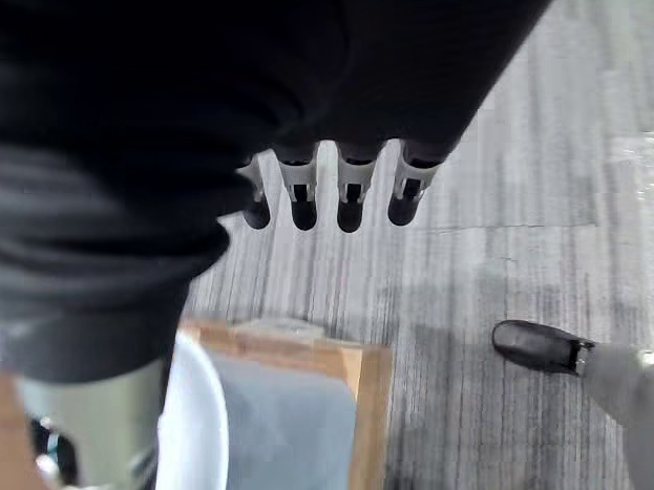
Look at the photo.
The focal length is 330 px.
Of pixel 372,26 and pixel 422,471, the one with the larger depth is pixel 422,471.
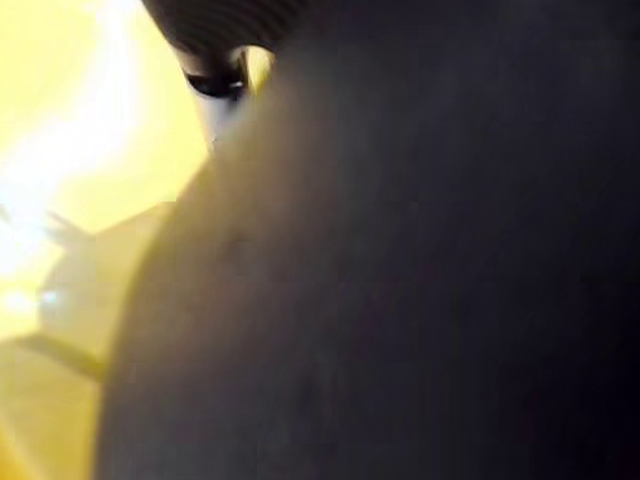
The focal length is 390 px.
Of pixel 565,234 and pixel 290,35, the one with the larger depth is pixel 290,35.
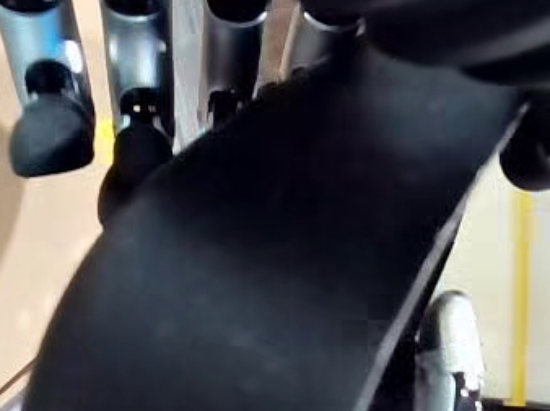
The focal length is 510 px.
Of pixel 64,371 and pixel 10,182, the one with the larger depth is pixel 10,182.
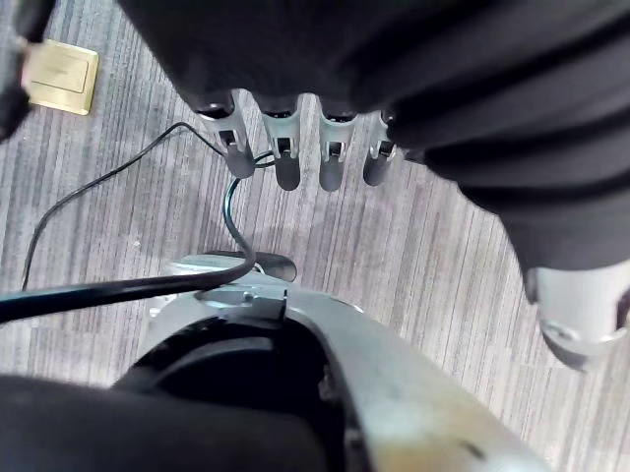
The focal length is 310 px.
Of pixel 422,198 and pixel 601,260, the one with the larger depth is pixel 422,198.
